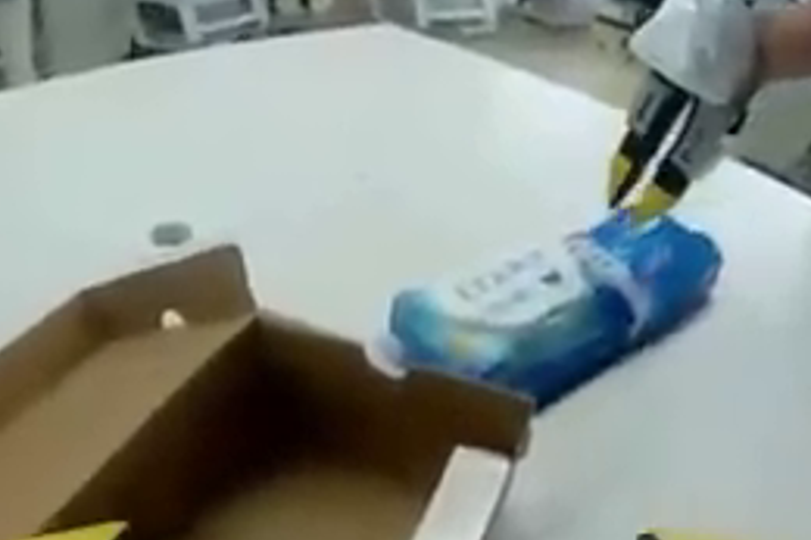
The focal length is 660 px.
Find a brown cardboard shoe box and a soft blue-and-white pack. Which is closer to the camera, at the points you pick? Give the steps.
Brown cardboard shoe box: pixel (313, 488), depth ≈ 35.3 cm
Soft blue-and-white pack: pixel (547, 316), depth ≈ 39.6 cm
Compare the depths: 35.3 < 39.6
Answer: brown cardboard shoe box
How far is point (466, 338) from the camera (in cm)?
39.0
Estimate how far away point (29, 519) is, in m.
0.228
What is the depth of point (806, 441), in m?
0.381
